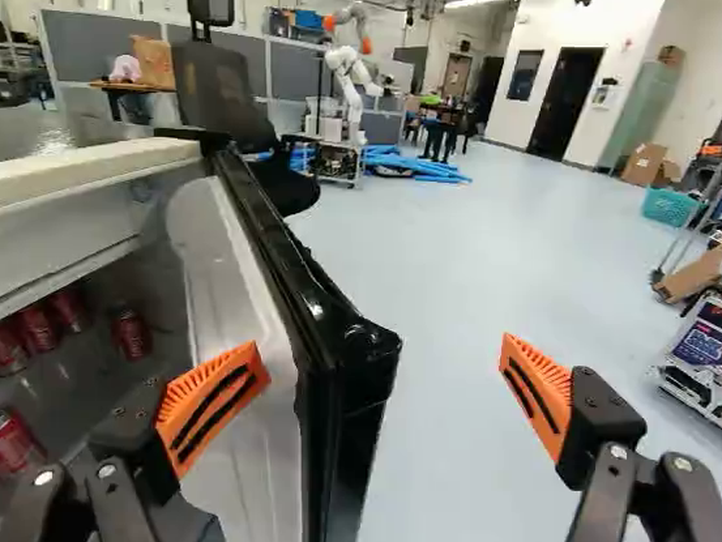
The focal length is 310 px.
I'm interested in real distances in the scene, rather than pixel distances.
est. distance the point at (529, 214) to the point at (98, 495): 3.48 m
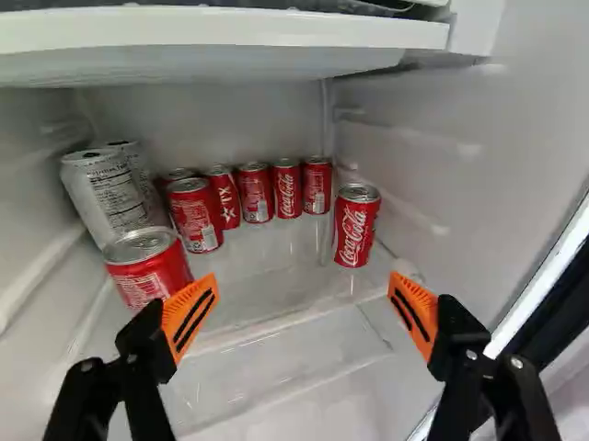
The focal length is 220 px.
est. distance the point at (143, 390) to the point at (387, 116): 0.34 m
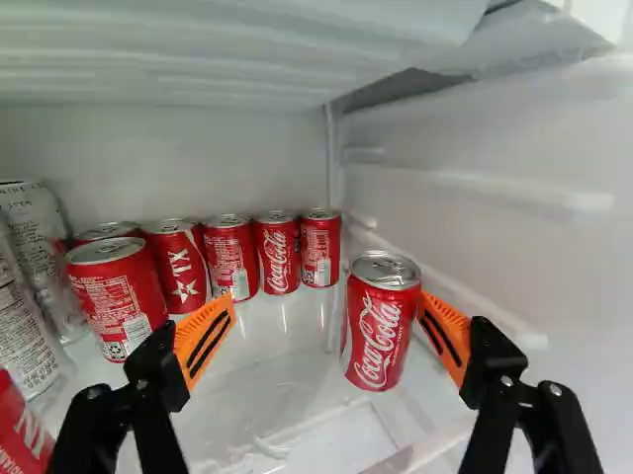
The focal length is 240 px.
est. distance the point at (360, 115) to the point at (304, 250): 0.18 m
